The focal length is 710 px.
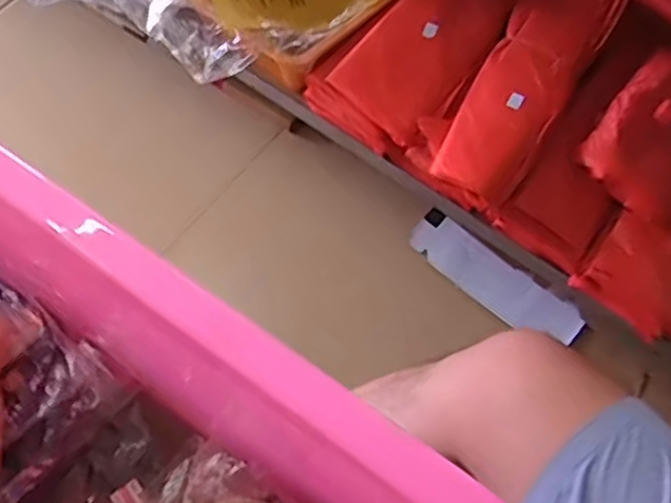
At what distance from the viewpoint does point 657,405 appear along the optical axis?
1086 millimetres

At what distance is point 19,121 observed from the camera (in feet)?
4.875

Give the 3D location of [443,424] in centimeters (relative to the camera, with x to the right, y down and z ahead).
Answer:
(8.8, 13.9, 57.8)

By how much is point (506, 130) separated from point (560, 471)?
51.3 centimetres

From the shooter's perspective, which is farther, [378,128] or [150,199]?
[150,199]

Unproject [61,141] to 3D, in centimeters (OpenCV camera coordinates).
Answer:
(-57.3, -23.2, 150.9)

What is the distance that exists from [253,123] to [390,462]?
3.942ft

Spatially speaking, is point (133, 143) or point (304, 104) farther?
point (133, 143)

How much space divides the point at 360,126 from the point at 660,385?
0.609 m

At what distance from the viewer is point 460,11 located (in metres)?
0.973

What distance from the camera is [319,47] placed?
92.5 centimetres

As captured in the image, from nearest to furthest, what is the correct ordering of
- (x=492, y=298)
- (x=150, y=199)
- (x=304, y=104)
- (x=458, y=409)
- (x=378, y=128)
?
(x=458, y=409), (x=378, y=128), (x=304, y=104), (x=492, y=298), (x=150, y=199)

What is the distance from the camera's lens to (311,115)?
1.064 metres

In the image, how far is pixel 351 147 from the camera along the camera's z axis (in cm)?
105.7

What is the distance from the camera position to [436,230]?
3.835ft

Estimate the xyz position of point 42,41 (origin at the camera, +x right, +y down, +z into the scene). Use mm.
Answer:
(-565, -407, 1380)

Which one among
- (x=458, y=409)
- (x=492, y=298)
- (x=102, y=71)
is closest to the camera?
(x=458, y=409)

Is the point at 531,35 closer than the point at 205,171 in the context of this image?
Yes

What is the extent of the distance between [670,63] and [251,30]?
0.576 m

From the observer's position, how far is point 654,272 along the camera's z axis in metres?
0.892

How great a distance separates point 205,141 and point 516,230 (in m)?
0.774

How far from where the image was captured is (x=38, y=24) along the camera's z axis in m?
1.356

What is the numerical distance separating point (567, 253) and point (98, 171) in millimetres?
1044
